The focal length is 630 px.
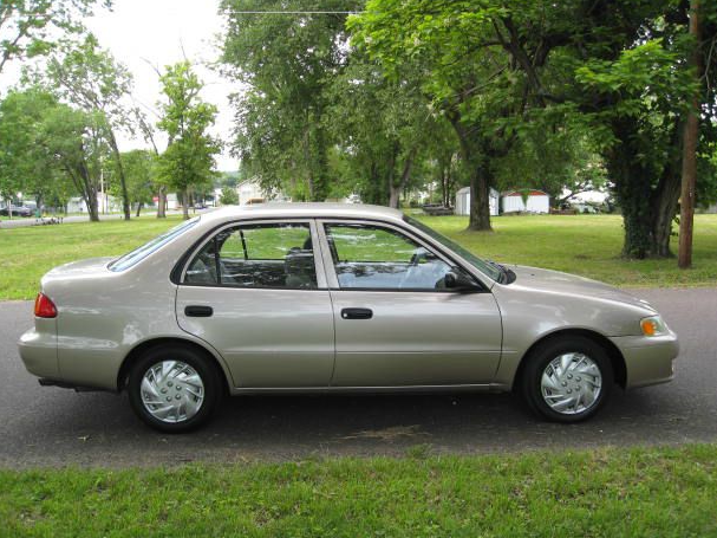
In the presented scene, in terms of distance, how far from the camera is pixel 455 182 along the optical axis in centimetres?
7116

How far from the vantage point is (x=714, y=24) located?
1376 centimetres

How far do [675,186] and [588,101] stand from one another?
3141 millimetres

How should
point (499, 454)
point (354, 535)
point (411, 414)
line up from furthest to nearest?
point (411, 414) > point (499, 454) > point (354, 535)

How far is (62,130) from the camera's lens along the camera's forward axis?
50820mm

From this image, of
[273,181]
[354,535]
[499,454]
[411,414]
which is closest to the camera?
[354,535]

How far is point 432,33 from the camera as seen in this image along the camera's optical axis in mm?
13264

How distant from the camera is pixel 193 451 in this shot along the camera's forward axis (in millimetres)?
4176

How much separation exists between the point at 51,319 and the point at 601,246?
18744 mm

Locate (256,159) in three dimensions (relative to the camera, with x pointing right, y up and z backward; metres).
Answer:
(-4.70, 5.08, -29.08)

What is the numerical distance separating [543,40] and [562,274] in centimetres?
1132

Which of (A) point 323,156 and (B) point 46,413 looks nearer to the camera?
(B) point 46,413

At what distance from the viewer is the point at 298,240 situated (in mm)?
4594

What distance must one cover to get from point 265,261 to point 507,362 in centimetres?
189

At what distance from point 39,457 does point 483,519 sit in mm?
2871

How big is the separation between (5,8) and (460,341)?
99.5 ft

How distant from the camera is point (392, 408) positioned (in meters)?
5.04

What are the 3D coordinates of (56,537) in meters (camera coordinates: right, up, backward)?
(-1.45, -1.29, -3.01)

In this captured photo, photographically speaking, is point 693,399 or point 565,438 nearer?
point 565,438

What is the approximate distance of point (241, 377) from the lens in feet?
14.5

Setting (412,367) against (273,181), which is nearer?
(412,367)

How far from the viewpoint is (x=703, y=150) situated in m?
14.9

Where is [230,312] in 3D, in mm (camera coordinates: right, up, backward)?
(-887, -304, -4363)
